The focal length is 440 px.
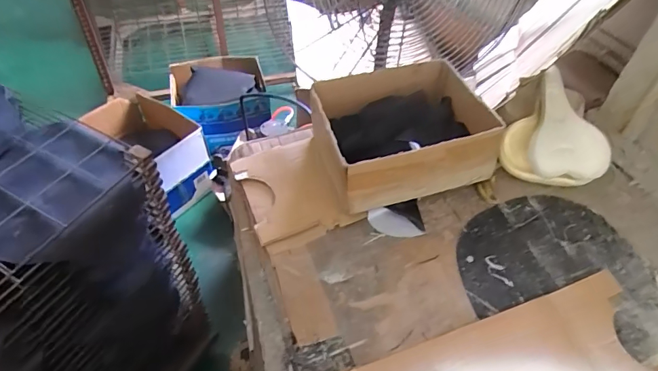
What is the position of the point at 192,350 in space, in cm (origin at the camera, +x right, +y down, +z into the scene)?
(-42.6, 51.5, 137.2)

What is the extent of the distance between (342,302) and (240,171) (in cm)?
38.0

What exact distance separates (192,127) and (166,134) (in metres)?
0.29

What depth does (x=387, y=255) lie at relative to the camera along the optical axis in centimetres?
84.2

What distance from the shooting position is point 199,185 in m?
1.96

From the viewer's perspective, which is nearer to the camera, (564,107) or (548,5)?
(564,107)

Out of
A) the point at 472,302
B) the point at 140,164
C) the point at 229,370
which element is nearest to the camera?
the point at 472,302

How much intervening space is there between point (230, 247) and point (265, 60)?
4.220 ft

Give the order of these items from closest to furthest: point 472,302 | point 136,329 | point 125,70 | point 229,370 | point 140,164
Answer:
point 472,302
point 140,164
point 136,329
point 229,370
point 125,70

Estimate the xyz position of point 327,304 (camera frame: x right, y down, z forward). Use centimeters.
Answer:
(-0.3, 21.7, 80.7)

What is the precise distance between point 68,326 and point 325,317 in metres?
0.49

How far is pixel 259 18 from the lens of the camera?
2.49 m

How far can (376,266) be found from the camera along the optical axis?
2.723 ft

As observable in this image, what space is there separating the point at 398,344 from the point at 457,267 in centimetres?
18.7

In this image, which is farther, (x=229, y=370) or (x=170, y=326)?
(x=229, y=370)

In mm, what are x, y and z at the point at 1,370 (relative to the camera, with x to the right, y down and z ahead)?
(-567, 319, 760)

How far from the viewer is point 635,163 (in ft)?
3.15

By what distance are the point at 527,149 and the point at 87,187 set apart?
0.88 metres

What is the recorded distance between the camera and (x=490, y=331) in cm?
73.2

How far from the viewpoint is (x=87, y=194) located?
0.81 metres

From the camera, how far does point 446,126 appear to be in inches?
38.60

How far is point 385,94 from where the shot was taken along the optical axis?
102.4cm

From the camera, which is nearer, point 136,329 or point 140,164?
point 140,164
